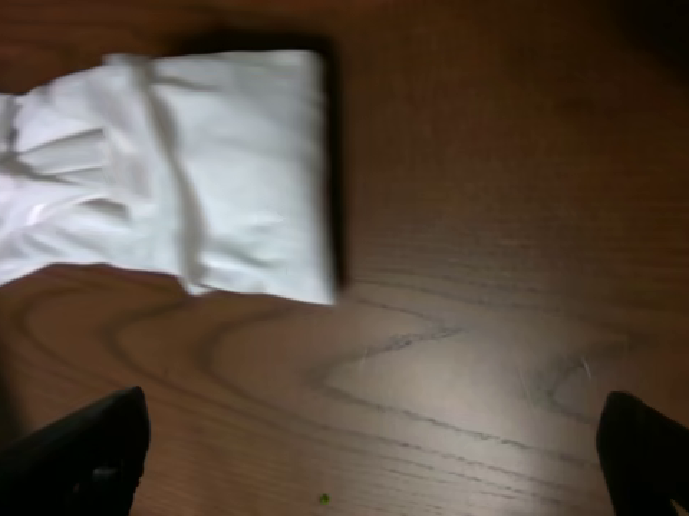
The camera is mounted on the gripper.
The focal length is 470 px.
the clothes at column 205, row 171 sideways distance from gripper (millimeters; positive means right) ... -101
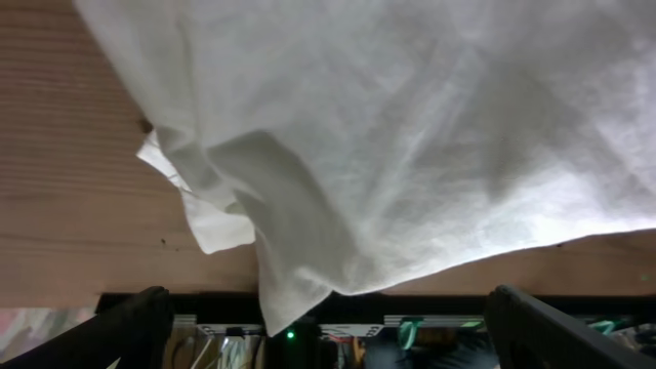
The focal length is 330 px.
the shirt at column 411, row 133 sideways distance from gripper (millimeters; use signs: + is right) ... 24
